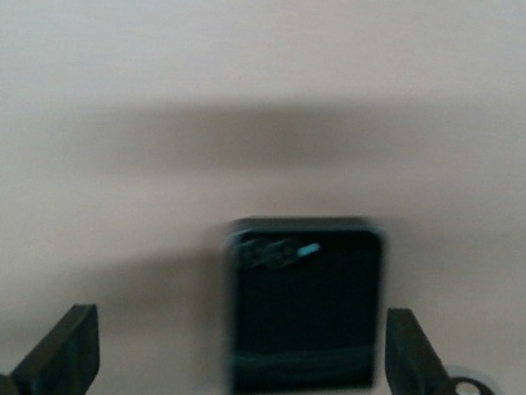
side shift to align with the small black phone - right by 0.9 inches
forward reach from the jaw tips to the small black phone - 1.8 inches
